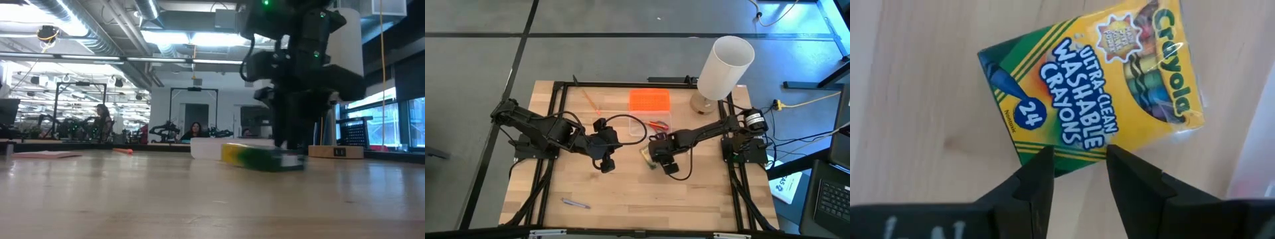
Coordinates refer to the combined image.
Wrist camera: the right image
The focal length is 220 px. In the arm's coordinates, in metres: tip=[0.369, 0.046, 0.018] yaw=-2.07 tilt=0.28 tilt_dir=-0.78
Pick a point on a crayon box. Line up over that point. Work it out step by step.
Crayon box: at (1092, 86)
Spot straight below the gripper: (1080, 154)
Error right in the image ≈ 0.006 m
Error up in the image ≈ 0.034 m
Image right, in the arm's axes = (cos(yaw), sin(yaw)) = (cos(-2.07), sin(-2.07)) = (-0.479, -0.878)
Image up, in the arm's axes = (-sin(yaw), cos(yaw)) = (0.878, -0.479)
Move = error right × image right + error up × image up = 0.006 × (-0.479, -0.878) + 0.034 × (0.878, -0.479) = (0.027, -0.022) m
Goal = tip + move = (0.369, 0.046) + (0.027, -0.022) = (0.396, 0.024) m
Distance to move = √(0.027² + (-0.022)²) = 0.035 m
Lined up to begin with (within 0.02 m)? 0.035 ≥ 0.02, so no
